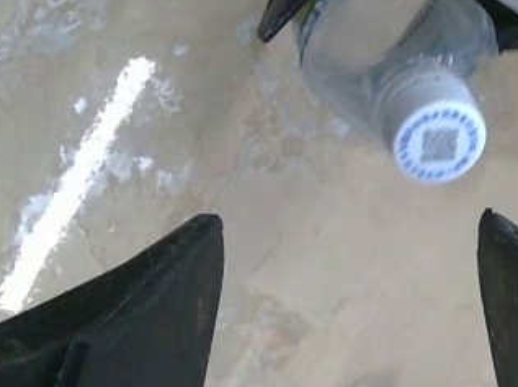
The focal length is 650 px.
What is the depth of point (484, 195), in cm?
56.0
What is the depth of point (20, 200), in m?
0.384
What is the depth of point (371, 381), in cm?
54.0
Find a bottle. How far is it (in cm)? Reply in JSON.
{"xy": [397, 46], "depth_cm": 22.2}
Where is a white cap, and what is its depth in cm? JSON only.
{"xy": [433, 124], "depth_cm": 18.4}
